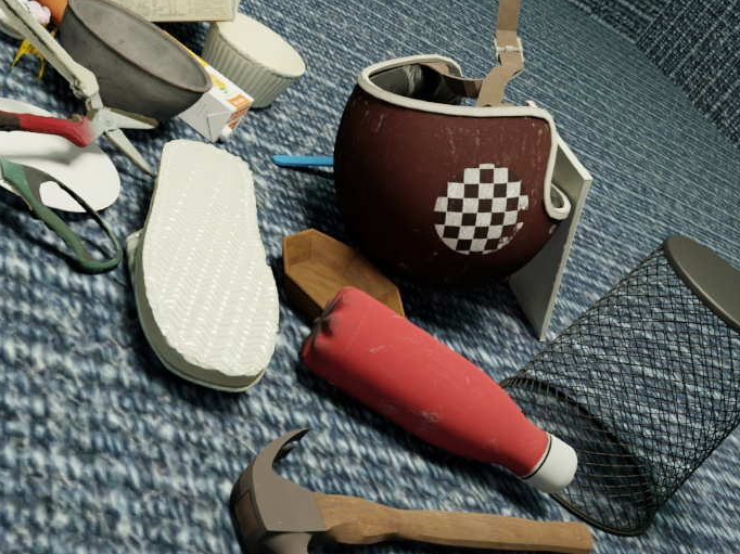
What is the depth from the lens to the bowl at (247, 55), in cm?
109.5
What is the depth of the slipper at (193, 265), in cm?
75.7
